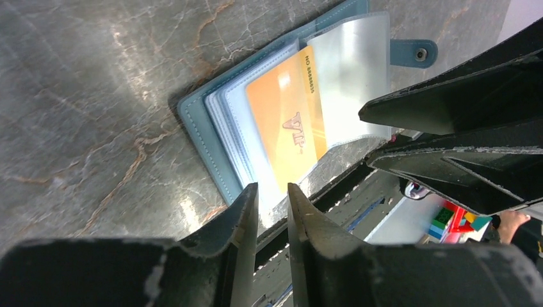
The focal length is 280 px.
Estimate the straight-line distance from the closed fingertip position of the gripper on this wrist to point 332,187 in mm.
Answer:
155

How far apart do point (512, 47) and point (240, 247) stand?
0.542 feet

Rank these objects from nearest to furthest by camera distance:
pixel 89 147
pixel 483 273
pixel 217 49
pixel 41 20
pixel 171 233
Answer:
1. pixel 483 273
2. pixel 41 20
3. pixel 89 147
4. pixel 217 49
5. pixel 171 233

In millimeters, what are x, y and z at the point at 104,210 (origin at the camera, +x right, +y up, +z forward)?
(-79, -26, 127)

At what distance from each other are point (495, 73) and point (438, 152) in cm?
5.0

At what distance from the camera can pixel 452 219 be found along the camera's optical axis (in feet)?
2.39

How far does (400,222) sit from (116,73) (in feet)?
1.67

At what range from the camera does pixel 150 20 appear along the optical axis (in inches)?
4.41

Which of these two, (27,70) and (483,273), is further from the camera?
(27,70)

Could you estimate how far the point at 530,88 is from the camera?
145mm

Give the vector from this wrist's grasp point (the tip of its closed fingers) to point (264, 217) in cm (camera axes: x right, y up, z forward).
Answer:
(-0.7, -2.9, 6.0)

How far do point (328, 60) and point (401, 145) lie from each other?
75mm

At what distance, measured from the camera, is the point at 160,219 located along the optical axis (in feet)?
0.49

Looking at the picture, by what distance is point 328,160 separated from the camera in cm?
25.0

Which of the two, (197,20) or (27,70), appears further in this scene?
(197,20)

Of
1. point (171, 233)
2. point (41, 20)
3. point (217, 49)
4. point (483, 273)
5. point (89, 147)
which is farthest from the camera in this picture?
point (171, 233)

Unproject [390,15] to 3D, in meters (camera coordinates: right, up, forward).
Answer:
(0.098, 0.119, 0.234)

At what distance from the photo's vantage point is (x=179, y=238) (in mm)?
163

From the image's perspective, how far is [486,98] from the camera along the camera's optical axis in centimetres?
15.1

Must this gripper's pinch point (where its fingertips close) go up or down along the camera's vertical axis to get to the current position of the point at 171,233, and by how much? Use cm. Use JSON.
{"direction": "down", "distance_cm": 2.7}

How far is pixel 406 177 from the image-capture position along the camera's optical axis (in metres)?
0.16

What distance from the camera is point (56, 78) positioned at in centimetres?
9.8

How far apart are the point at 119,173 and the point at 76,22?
6.2 cm

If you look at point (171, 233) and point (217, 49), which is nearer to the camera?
point (217, 49)

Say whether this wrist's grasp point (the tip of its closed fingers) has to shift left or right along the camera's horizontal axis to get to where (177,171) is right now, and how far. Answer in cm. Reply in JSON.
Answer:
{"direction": "left", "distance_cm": 5.0}

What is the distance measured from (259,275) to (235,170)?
11.9 cm

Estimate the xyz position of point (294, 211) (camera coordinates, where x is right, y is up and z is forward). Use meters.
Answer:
(0.007, -0.021, 0.102)
